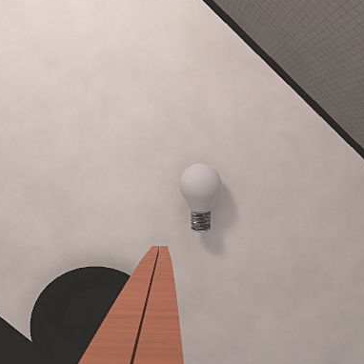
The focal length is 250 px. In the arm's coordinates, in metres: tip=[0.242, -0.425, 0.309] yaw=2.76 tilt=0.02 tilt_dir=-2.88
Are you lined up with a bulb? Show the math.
Bulb: pixel (200, 193)
Where the gripper would land: (173, 181)
Offset right in the image ≈ 0.033 m
Offset up in the image ≈ -0.005 m
Image right, in the arm's axes = (cos(yaw), sin(yaw)) = (cos(2.76), sin(2.76)) = (-0.928, 0.372)
Image up, in the arm's axes = (-sin(yaw), cos(yaw)) = (-0.372, -0.928)
Move = offset right × image right + offset up × image up = 0.033 × (-0.928, 0.372) + (-0.005) × (-0.372, -0.928) = (-0.029, 0.017) m
New position = tip + move = (0.242, -0.425) + (-0.029, 0.017) = (0.213, -0.408) m
Length of the move = √((-0.029)² + 0.017²) = 0.034 m
Lined up (within 0.02 m)? 0.034 ≥ 0.02, so no
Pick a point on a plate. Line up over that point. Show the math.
Plate: pixel (72, 315)
Where the gripper would land: (173, 181)
Offset right in the image ≈ -0.132 m
Offset up in the image ≈ -0.191 m
Image right, in the arm's axes = (cos(yaw), sin(yaw)) = (cos(2.76), sin(2.76)) = (-0.928, 0.372)
Image up, in the arm's axes = (-sin(yaw), cos(yaw)) = (-0.372, -0.928)
Move = offset right × image right + offset up × image up = -0.132 × (-0.928, 0.372) + (-0.191) × (-0.372, -0.928) = (0.194, 0.128) m
New position = tip + move = (0.242, -0.425) + (0.194, 0.128) = (0.436, -0.297) m
Length of the move = √(0.194² + 0.128²) = 0.232 m
Lined up before moving (within 0.02 m)? 0.232 ≥ 0.02, so no
